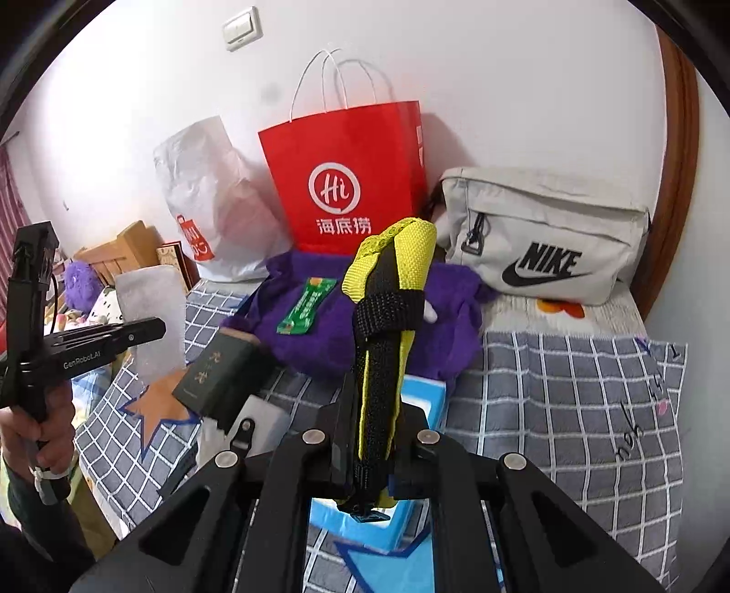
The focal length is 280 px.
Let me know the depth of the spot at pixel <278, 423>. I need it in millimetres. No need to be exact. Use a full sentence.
Measured from the camera, the spot at pixel <278, 423> is 272 mm away.
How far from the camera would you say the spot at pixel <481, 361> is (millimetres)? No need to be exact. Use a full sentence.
Looking through the camera, the spot at pixel <481, 361> is about 323 mm away.
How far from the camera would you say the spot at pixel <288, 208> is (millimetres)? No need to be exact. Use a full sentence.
Along the camera's viewing axis, the spot at pixel <288, 208> is 452 mm out.
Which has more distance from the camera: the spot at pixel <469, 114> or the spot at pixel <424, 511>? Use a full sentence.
Of the two, the spot at pixel <424, 511> and the spot at pixel <469, 114>, the farther is the spot at pixel <469, 114>.
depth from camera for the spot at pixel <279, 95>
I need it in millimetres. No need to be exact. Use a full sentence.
The distance between the lens and the spot at pixel <279, 95> is 402 mm.
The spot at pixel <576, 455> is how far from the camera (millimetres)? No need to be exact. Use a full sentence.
From the lens, the spot at pixel <576, 455> is about 204 mm away.
